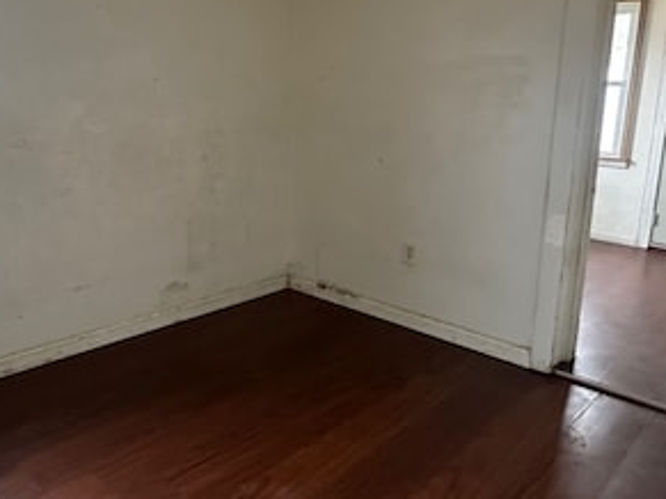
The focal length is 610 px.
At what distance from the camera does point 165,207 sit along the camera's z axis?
3.21 m

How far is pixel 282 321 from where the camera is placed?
361 cm

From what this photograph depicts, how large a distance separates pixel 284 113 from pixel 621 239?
3.62 m

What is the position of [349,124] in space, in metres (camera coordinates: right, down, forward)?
(0.07, -0.77, 3.68)

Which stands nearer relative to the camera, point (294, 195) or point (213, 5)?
point (213, 5)

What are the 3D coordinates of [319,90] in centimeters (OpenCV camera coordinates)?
(-11, -101, 375)

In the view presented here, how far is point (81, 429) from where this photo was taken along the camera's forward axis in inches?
91.8

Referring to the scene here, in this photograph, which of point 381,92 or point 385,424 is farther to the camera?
point 381,92

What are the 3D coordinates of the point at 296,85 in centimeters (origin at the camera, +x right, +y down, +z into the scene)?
(-26, -107, 384)

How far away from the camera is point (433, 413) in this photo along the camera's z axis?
2.76 m

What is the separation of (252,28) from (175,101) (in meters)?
0.74

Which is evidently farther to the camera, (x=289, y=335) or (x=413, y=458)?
(x=289, y=335)

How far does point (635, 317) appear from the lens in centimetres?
415

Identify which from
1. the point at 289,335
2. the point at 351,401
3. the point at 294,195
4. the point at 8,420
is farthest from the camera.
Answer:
the point at 294,195

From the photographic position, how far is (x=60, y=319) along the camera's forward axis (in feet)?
9.25

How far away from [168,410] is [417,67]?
2177 mm

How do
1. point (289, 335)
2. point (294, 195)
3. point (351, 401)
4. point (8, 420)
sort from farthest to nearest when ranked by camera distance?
point (294, 195)
point (289, 335)
point (351, 401)
point (8, 420)

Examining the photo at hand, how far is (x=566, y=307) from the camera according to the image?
320cm

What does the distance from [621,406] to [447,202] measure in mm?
1187

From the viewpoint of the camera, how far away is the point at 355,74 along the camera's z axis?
3.57 metres

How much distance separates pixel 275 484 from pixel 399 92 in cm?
219

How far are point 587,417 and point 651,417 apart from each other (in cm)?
27

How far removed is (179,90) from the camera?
312 cm
